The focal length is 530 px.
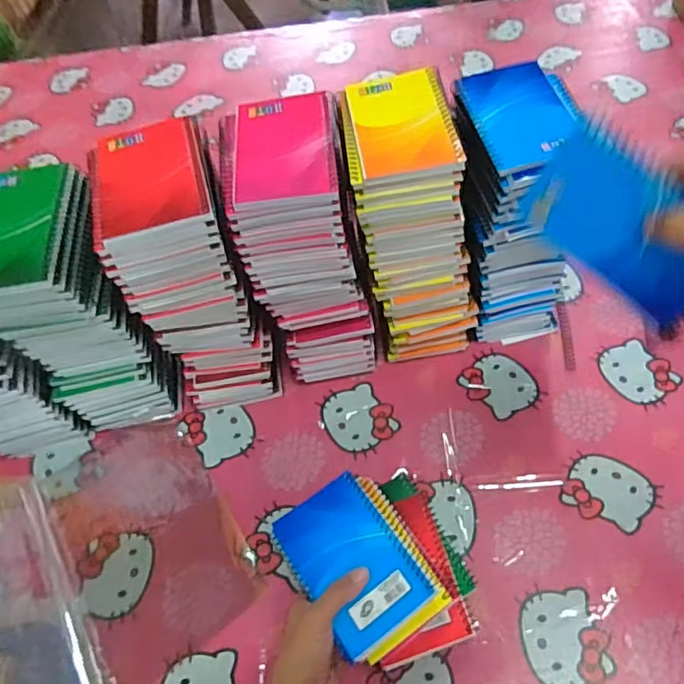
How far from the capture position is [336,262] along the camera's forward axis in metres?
0.48

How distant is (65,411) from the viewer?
0.59 metres

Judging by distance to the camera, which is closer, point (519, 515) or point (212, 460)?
point (519, 515)

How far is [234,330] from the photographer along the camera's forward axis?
558 mm

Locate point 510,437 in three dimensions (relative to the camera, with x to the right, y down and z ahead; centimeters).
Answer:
(18.3, 10.3, 54.6)

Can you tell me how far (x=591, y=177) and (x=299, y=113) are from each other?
0.879 ft

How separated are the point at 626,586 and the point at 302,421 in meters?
0.37

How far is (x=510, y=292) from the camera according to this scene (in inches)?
22.21

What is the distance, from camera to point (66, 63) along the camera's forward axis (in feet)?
3.72

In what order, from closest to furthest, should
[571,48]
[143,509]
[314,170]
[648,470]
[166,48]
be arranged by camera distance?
[314,170]
[648,470]
[143,509]
[571,48]
[166,48]

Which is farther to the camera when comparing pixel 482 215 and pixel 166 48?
pixel 166 48

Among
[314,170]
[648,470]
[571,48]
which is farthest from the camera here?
[571,48]

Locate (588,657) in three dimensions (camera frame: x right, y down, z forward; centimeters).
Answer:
(21.3, 27.4, 42.3)

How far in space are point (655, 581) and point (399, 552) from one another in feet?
0.79

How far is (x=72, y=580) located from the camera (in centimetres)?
54.9

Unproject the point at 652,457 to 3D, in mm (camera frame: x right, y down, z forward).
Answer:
(320, 120, 502)

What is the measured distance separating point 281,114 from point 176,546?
0.42 metres

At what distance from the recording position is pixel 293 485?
56.5 cm

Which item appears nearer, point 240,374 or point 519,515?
point 519,515

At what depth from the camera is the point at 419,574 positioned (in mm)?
425

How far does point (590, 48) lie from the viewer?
3.001 ft

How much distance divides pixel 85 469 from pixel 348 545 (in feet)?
1.08

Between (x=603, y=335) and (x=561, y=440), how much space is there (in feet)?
0.48
